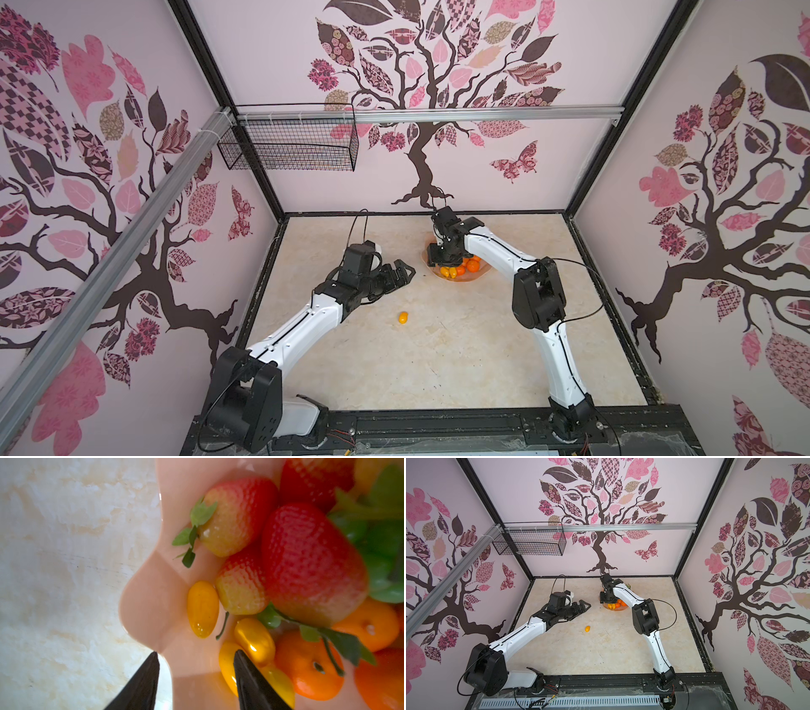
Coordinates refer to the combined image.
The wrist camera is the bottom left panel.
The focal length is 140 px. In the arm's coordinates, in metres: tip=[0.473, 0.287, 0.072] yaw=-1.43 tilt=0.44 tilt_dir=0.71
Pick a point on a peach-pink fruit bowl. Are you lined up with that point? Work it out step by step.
Peach-pink fruit bowl: pixel (148, 599)
Spot straight below the gripper: (205, 642)
Gap right in the picture ≈ -0.034 m
Gap up in the picture ≈ 0.038 m
Picture right, in the arm's axes = (cos(yaw), sin(yaw)) = (cos(-1.43), sin(-1.43)) = (0.140, -0.990)
Picture up, in the arm's axes = (-sin(yaw), cos(yaw)) = (0.990, 0.140)
Move = gap right · picture right + gap up · picture up = -0.034 · (0.140, -0.990) + 0.038 · (0.990, 0.140) = (0.033, 0.039) m
Target = tip + move = (0.473, 0.287) + (0.033, 0.039) = (0.506, 0.326) m
Length of the move = √(0.033² + 0.039²) = 0.051 m
Lined up (within 0.02 m)? 0.051 ≥ 0.02, so no
